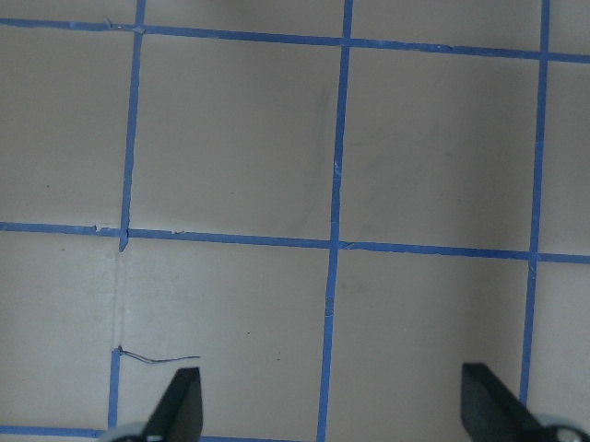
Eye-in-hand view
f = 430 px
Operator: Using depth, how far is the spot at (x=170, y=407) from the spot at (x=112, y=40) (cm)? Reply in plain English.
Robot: roughly 49.9 centimetres
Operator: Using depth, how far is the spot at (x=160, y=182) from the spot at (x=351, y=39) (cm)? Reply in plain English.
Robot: roughly 28.3 centimetres
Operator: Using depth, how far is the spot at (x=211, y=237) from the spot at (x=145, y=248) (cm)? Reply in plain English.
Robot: roughly 7.9 centimetres
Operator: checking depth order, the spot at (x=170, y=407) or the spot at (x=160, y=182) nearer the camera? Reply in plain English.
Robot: Pretty sure it's the spot at (x=170, y=407).
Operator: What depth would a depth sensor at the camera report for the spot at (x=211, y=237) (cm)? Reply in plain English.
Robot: 50.3 centimetres.
